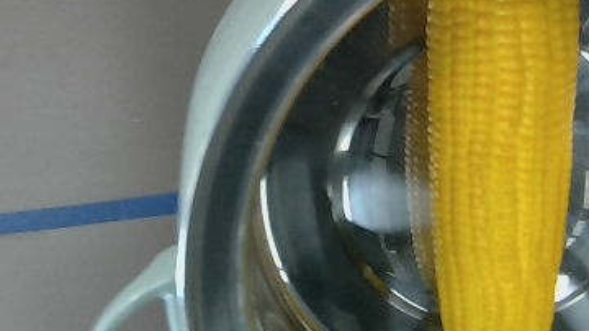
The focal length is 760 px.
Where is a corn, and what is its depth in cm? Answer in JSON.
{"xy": [504, 4], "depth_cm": 23.6}
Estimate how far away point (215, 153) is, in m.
0.195
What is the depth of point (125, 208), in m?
0.336
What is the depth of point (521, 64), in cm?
23.9
